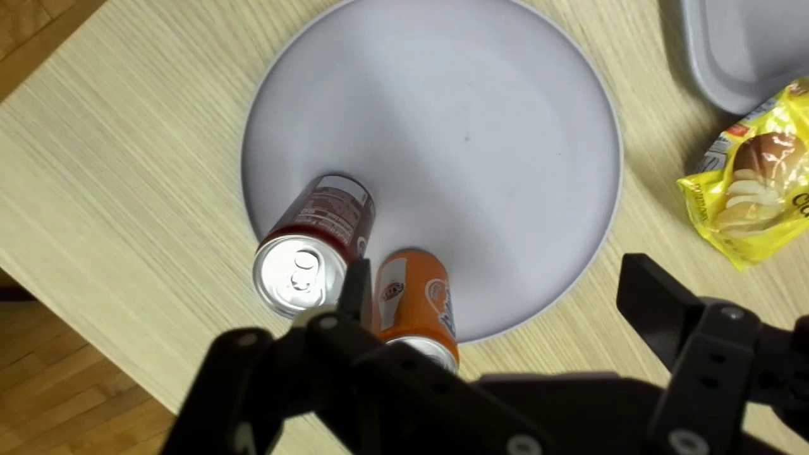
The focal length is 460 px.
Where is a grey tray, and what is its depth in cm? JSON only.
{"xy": [746, 33], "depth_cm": 29.3}
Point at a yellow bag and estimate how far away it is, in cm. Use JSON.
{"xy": [746, 191], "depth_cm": 28.9}
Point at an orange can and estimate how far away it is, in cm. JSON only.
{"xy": [411, 316], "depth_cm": 27.4}
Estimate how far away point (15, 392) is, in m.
1.402
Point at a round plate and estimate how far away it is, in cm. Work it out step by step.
Location: (433, 97)
Edge pixels: (275, 61), (605, 232)
Size in pixels = √((605 - 275)² + (232 - 61)²) = 372 px
Actual size ≈ 25.7 cm
Distance = focal length · actual size / size in pixels = 460 · 25.7 / 372 = 31.8 cm
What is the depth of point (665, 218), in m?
0.346
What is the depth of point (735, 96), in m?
0.295
